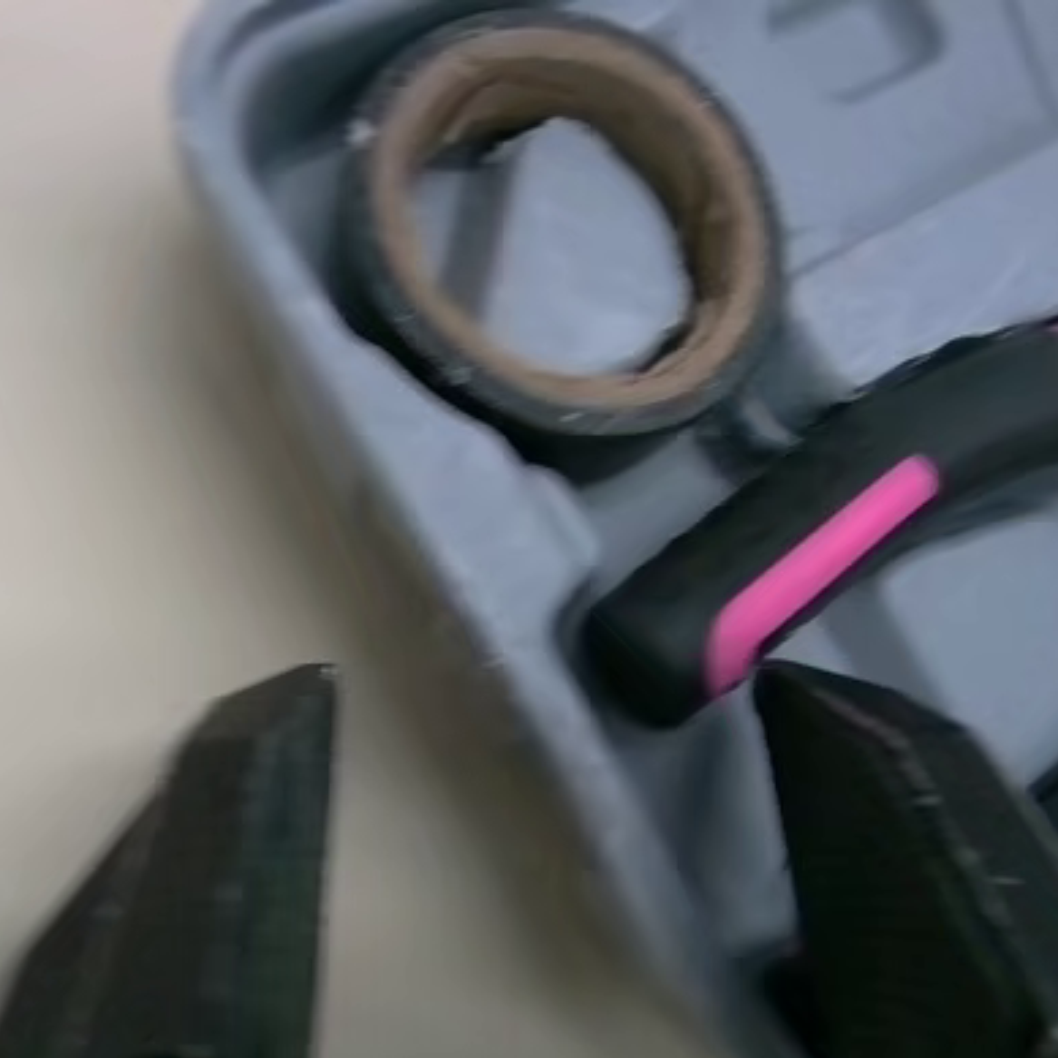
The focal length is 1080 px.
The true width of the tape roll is 0.04 m.
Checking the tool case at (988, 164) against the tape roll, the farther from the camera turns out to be the tool case.
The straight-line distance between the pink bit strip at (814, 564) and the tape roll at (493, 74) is 0.05 m.
